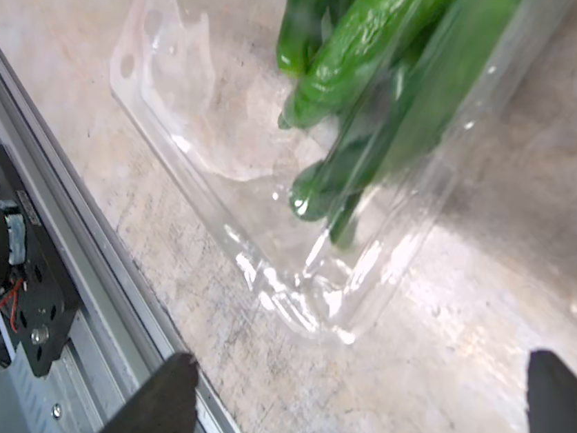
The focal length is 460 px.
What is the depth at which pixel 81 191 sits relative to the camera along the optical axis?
1.173 feet

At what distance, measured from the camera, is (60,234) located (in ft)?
1.217

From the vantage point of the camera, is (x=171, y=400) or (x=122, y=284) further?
(x=122, y=284)

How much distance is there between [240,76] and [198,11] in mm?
52

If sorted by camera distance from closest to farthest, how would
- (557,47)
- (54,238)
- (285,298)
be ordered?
(557,47) → (285,298) → (54,238)

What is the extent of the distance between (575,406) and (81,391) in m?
0.341

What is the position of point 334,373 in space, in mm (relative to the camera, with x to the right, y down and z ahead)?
(21, 58, 204)

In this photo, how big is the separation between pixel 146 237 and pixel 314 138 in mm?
140

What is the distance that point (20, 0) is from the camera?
1.407ft

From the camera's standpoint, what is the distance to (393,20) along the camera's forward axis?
0.127 m

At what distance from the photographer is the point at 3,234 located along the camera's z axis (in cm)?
39.5

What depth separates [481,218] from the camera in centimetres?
15.5

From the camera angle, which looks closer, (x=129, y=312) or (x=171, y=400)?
(x=171, y=400)

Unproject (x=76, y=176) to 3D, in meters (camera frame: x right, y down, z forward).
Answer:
(-0.149, -0.030, 0.362)

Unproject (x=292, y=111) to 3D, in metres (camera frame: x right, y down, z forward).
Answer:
(0.002, -0.038, 0.177)

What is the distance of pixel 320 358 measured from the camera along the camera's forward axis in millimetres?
210

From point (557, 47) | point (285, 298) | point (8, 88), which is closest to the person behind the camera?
point (557, 47)

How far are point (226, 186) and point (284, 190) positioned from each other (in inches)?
1.60

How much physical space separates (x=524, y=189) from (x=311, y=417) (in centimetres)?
12.9

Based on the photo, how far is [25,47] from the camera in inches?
16.55

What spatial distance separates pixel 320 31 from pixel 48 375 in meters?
0.333

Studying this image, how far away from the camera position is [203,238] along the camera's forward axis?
26.1 cm

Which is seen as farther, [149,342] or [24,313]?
[24,313]
